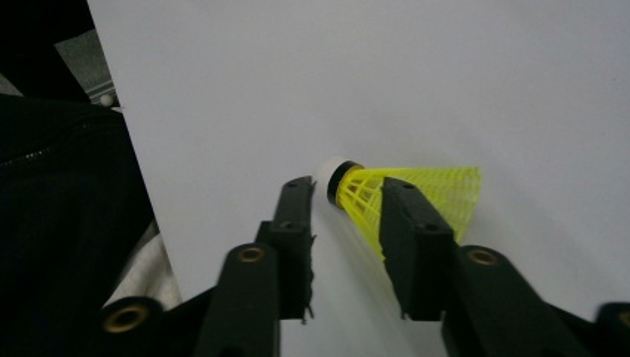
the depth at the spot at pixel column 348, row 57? 237 mm.
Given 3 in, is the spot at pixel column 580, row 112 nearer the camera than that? Nope.
